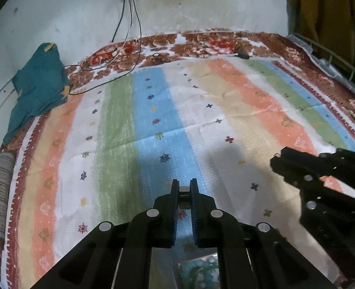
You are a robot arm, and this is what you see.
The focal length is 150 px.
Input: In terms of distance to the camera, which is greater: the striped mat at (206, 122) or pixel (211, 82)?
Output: It's pixel (211, 82).
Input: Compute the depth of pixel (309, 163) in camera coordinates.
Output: 9.7 centimeters or so.
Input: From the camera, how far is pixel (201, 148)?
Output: About 31.2 centimeters.
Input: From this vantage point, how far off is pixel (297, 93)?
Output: It's 44.3 centimeters away.
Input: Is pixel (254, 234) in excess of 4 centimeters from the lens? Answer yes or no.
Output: yes
